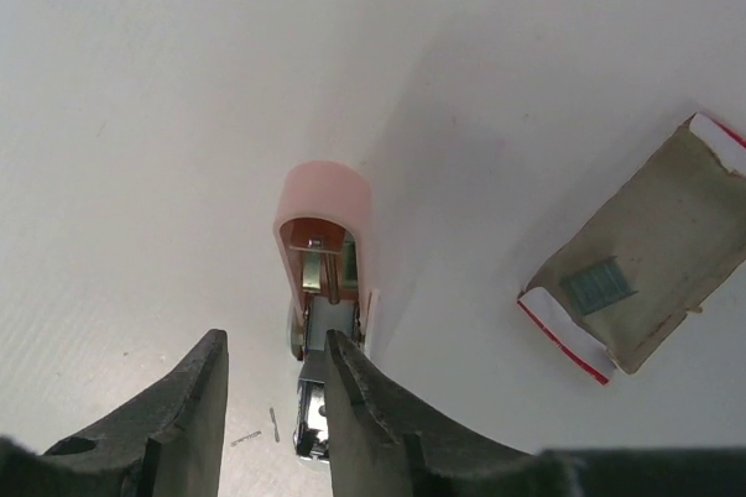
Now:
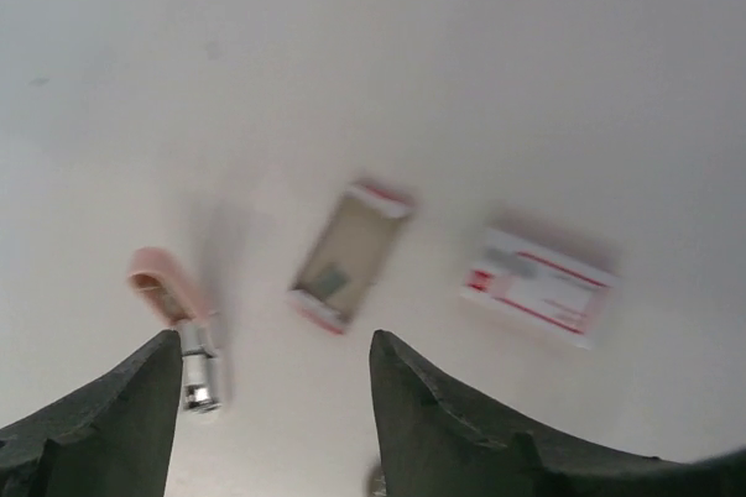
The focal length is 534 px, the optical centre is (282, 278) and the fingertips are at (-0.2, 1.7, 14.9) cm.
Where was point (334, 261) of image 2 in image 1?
[610, 247]
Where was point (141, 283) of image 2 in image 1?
[300, 238]
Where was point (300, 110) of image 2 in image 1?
out of view
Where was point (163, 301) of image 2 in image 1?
[302, 267]
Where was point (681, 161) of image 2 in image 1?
out of view
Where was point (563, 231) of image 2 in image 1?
out of view
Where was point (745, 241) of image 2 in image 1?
out of view
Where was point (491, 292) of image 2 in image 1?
out of view
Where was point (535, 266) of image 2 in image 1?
out of view
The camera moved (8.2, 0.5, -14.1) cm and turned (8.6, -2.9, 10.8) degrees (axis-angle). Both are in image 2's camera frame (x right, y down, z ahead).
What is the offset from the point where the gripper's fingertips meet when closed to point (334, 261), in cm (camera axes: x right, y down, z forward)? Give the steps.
Same point in image 1: (610, 247)
Lens distortion: small
Corrected for the turn = (610, 247) rotated by (-8.6, 2.9, -10.8) degrees = (642, 262)
Shift in x = 642 − 334 = 308 px
Pixels from centre = 642 − 282 = 360 px
Depth = (focal length × move right − pixels from centre × move ahead) / shift = (534 × 8.2 − 360 × (-14.1)) / 308 = (4378.8 − (-5076)) / 308 = 9454.8 / 308 = 30.7 cm
Right of the camera = (x − centre x) × depth / focal length = (334 − 282) × 30.7 / 534 = 3.0 cm
Down from the camera = (y − centre y) × depth / focal length = (261 − 278) × 30.7 / 534 = -1.0 cm
Offset = (right, down, depth) − fingertips = (3.0, -1.0, 30.7) − (-0.2, 1.7, 14.9) = (3.2, -2.7, 15.8) cm
Is that point where the fingertips would close? no
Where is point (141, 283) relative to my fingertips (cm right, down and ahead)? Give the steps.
Same point in image 1: (300, 238)
Lens distortion: small
Corrected for the turn = (300, 238) rotated by (-8.6, 2.9, -10.8) degrees = (327, 313)
Shift in x = 327 − 141 = 186 px
Pixels from centre = 327 − 282 = 45 px
Depth = (focal length × move right − pixels from centre × move ahead) / shift = (534 × 8.2 − 45 × (-14.1)) / 186 = (4378.8 − (-634.5)) / 186 = 5013.3 / 186 = 27.0 cm
Right of the camera = (x − centre x) × depth / focal length = (141 − 282) × 27.0 / 534 = -7.1 cm
Down from the camera = (y − centre y) × depth / focal length = (283 − 278) × 27.0 / 534 = 0.3 cm
Offset = (right, down, depth) − fingertips = (-7.1, 0.3, 27.0) − (-0.2, 1.7, 14.9) = (-6.9, -1.4, 12.1) cm
Is that point where the fingertips would close? no
